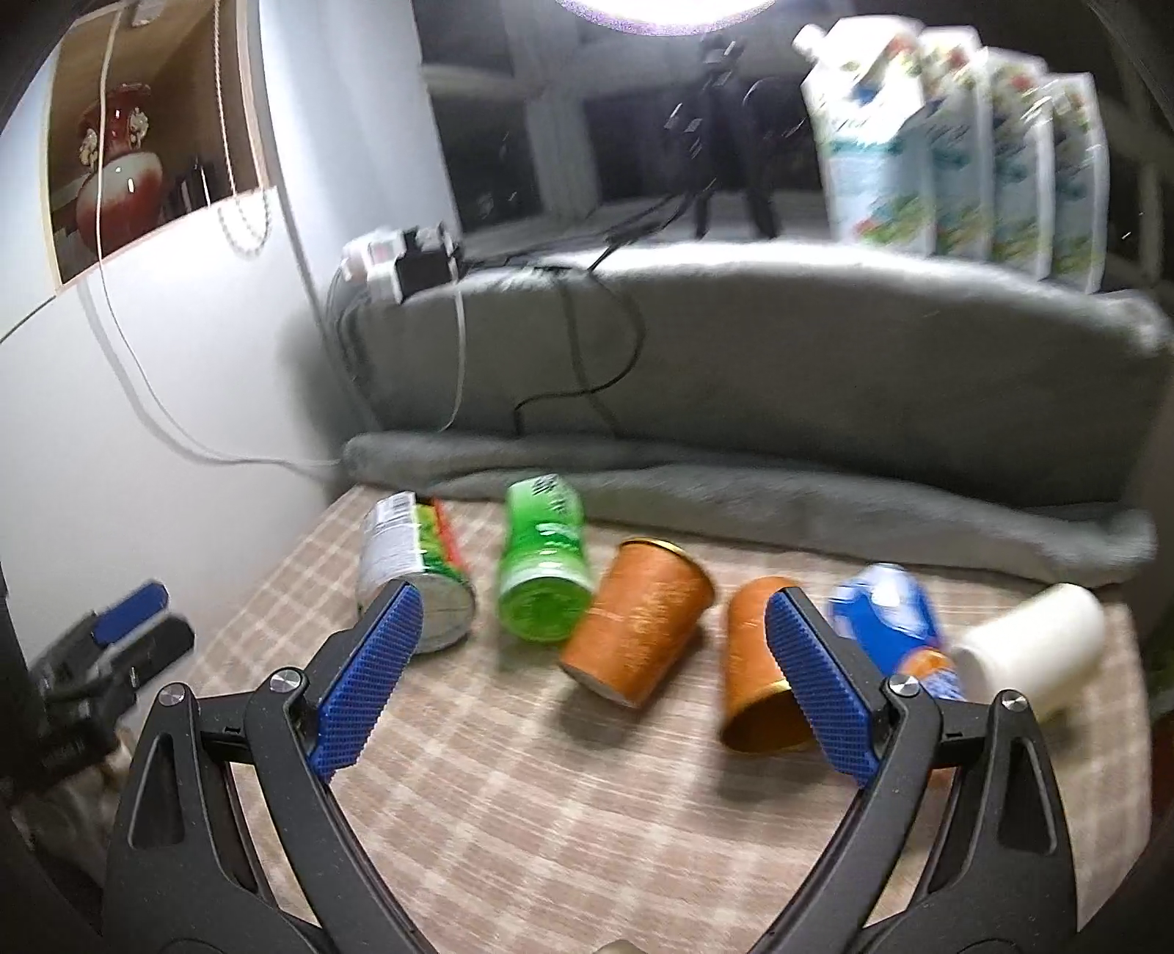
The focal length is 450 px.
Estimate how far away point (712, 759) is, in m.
0.200
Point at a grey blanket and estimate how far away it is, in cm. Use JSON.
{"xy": [679, 488], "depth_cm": 33.0}
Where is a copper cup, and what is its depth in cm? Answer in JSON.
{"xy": [654, 594], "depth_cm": 23.1}
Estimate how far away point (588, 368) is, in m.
0.351
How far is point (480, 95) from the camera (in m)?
0.652
